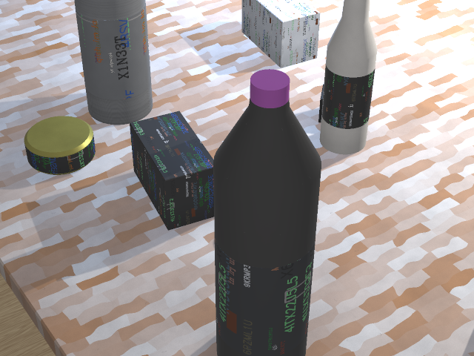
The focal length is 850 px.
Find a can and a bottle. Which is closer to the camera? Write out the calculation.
Can: pixel (60, 145), depth ≈ 103.6 cm
Bottle: pixel (265, 225), depth ≈ 67.6 cm
Comparison: 67.6 < 103.6
Answer: bottle
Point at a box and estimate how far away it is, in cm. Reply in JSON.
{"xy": [282, 29], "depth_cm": 120.2}
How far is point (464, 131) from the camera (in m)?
1.122
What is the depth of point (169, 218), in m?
0.959
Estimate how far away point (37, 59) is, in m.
1.260
